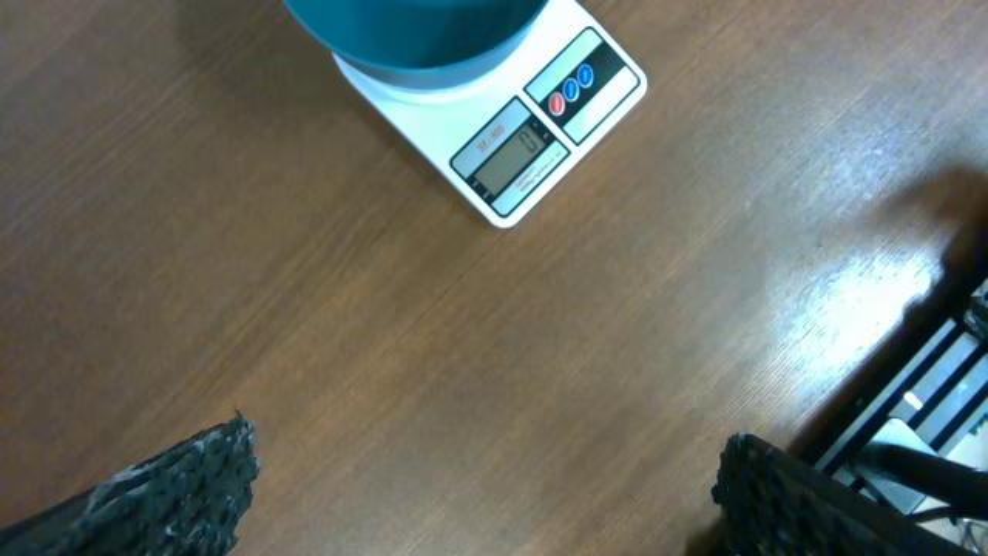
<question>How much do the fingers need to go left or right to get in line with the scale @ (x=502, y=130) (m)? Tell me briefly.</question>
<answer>Around 0.005 metres right.</answer>
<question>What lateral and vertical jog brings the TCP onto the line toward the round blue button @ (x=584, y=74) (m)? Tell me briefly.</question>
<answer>0.063 metres right and 0.046 metres up, roughly.</answer>
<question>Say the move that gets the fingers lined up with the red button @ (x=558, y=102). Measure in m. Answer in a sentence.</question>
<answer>Shift 0.044 metres right and 0.028 metres up.</answer>
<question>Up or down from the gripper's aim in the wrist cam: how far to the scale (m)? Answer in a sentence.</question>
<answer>Move 0.011 metres up.</answer>
